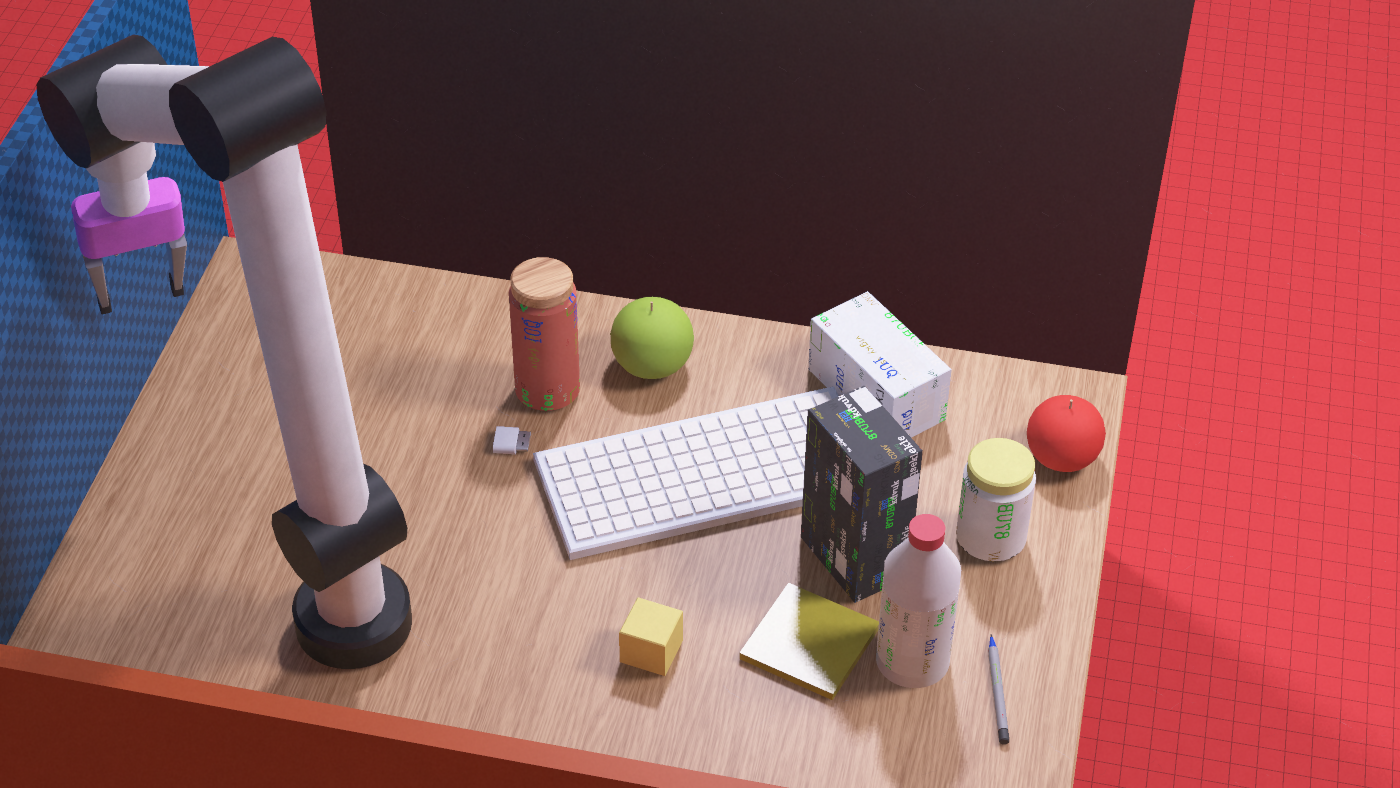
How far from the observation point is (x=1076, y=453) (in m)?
2.269

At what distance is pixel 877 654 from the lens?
84.29 inches

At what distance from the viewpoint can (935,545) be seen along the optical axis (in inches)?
79.70

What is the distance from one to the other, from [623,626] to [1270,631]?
119.3 centimetres

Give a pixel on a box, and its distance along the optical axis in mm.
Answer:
(857, 489), 2100 mm

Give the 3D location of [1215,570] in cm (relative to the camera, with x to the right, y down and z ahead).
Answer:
(65.2, 22.3, 309.5)

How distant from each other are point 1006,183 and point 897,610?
0.795 metres

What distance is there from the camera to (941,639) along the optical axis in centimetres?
209.2

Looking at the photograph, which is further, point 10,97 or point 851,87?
point 10,97

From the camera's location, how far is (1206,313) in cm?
342.6

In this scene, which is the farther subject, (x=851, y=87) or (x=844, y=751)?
(x=851, y=87)

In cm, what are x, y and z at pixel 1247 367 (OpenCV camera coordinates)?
(75.0, -3.6, 335.1)

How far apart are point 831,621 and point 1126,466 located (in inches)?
45.06

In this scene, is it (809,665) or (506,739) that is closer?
(506,739)

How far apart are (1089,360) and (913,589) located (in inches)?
35.74

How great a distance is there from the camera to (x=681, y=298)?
9.692 feet

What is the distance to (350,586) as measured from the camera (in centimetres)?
209.1

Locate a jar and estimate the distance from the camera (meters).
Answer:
(996,499), 2.169 meters

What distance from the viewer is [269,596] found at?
2.198 meters
